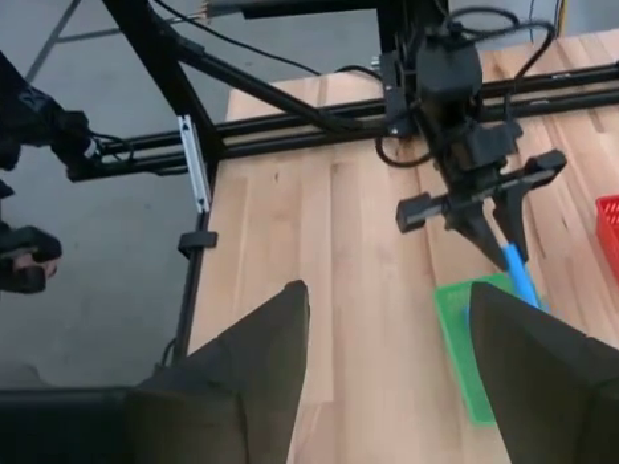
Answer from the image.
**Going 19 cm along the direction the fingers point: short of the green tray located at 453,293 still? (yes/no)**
Yes.

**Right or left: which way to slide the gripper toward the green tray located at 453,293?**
That's right.

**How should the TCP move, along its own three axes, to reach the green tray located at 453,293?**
It's 10.9 cm right, 19.2 cm down and 34.6 cm forward in the gripper's frame.

